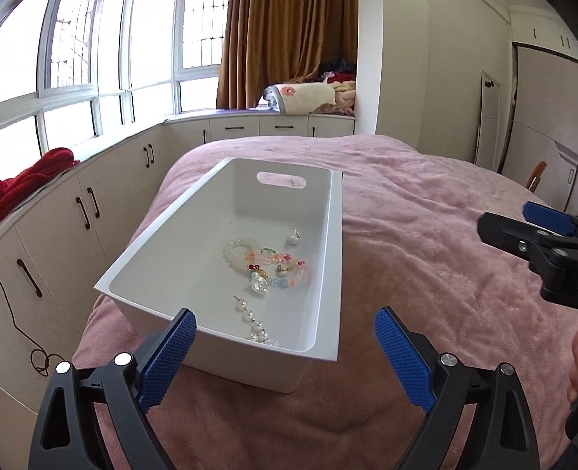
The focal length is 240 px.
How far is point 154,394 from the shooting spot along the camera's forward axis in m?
0.059

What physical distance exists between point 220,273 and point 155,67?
2.473 metres

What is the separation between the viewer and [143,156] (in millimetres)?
1144

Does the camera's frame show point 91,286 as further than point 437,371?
Yes

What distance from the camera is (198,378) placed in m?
0.178

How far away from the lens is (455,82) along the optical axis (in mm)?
1293

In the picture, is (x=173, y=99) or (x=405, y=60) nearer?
(x=405, y=60)

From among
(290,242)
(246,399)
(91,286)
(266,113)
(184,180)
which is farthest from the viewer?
(266,113)

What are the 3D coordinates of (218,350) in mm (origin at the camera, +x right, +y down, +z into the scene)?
(-47, 77, 141)

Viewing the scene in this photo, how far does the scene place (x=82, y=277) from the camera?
589 millimetres

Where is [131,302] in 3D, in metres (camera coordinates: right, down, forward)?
(-0.108, 0.045, 0.133)

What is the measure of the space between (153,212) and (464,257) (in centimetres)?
59.3

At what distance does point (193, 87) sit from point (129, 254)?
2319mm

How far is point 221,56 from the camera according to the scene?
1.765 m

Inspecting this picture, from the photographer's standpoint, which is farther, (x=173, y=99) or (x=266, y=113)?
(x=173, y=99)

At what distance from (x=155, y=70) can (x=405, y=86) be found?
2.196 metres

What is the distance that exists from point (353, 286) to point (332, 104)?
164.7 cm

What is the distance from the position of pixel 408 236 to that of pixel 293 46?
2132mm

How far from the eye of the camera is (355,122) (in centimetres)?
164.3

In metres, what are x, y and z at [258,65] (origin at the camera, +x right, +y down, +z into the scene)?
(-0.250, -1.463, 1.671)

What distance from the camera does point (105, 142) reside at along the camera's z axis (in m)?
0.905

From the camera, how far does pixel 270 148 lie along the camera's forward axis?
70.0 centimetres

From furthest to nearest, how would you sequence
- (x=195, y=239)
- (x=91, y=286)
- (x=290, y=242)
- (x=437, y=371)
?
(x=91, y=286)
(x=290, y=242)
(x=195, y=239)
(x=437, y=371)
